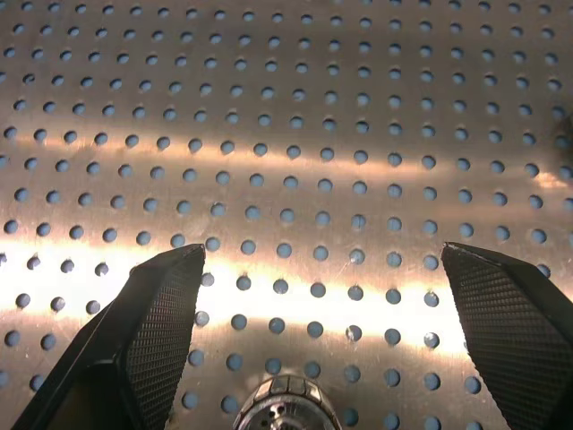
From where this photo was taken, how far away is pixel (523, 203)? 19.9 centimeters.
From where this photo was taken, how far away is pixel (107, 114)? 21.7 centimeters.
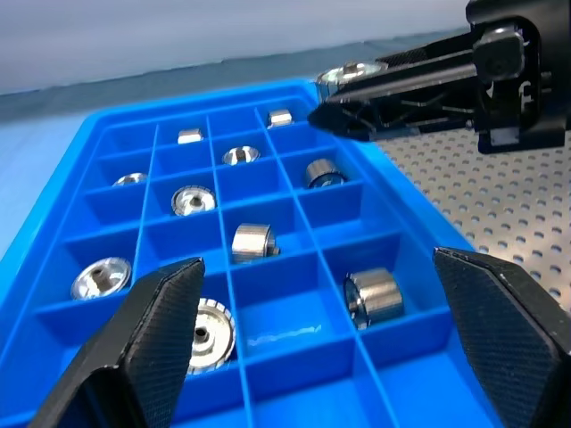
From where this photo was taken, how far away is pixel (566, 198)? 30.1 centimeters.
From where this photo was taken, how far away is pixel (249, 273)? 20.7 centimeters.
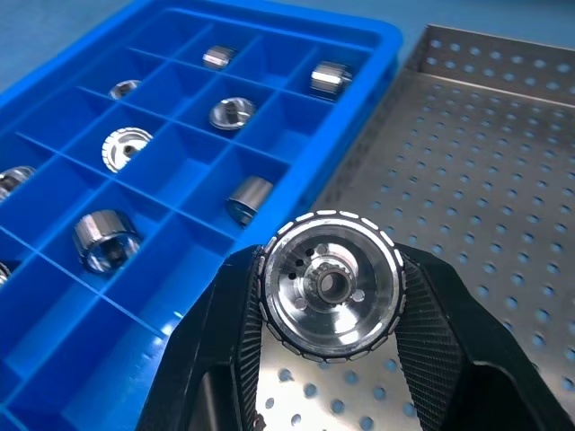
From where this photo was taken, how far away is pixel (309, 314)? 8.7 centimeters.
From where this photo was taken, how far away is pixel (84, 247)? 20.4 centimeters.
